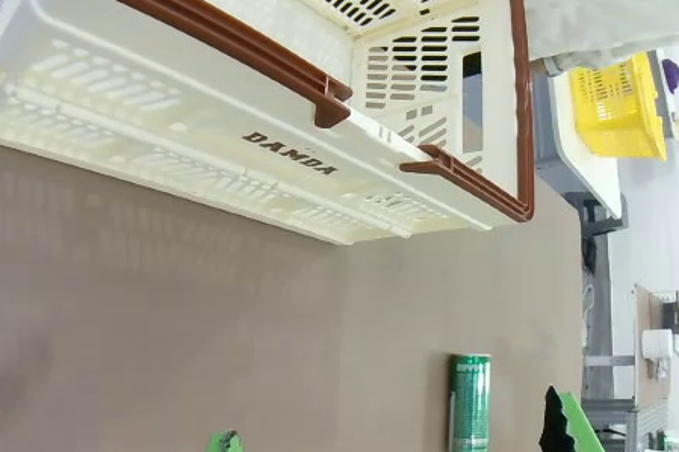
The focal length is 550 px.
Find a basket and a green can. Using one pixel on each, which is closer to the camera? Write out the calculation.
Basket: at (291, 67), depth ≈ 23.5 cm
Green can: at (468, 437), depth ≈ 66.0 cm
Compare the depths: 23.5 < 66.0
Closer to the camera: basket
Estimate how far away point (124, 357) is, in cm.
36.3
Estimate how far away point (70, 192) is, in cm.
33.8
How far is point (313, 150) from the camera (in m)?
0.316
